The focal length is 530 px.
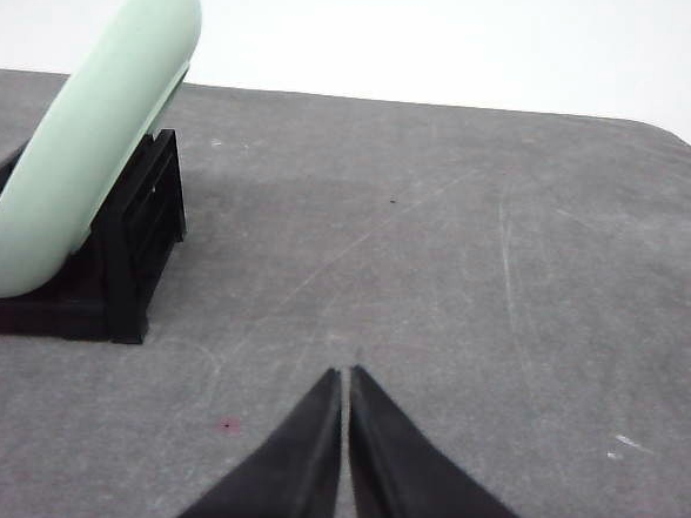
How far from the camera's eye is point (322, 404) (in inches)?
3.55

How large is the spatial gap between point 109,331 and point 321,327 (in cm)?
11.5

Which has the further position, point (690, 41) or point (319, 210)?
point (690, 41)

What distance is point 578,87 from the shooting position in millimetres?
679

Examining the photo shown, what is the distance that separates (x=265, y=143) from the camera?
53.6 cm

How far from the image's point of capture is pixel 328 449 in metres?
0.080

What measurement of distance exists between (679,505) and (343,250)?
23.9cm

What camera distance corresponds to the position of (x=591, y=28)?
2.102 feet

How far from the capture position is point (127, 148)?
0.228 metres

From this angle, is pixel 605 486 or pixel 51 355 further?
pixel 51 355

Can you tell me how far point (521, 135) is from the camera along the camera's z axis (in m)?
0.617

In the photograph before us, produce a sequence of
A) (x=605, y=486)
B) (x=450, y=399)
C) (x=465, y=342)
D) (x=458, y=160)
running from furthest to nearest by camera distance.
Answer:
(x=458, y=160) → (x=465, y=342) → (x=450, y=399) → (x=605, y=486)

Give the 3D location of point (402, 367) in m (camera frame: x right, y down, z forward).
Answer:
(0.031, 0.059, 0.289)

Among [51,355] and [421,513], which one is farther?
[51,355]

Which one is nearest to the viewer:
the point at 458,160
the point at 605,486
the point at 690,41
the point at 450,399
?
the point at 605,486

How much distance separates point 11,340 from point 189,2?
0.643 ft

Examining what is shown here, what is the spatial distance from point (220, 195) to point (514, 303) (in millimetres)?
245

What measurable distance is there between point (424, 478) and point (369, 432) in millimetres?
15

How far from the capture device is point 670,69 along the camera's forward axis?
66.5 centimetres

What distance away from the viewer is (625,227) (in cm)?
44.9

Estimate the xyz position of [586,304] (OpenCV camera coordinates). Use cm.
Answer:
(15.9, 3.0, 35.2)

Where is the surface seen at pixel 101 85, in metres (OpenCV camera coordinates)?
(-0.092, -0.066, 0.202)

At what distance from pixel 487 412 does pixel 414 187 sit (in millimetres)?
256
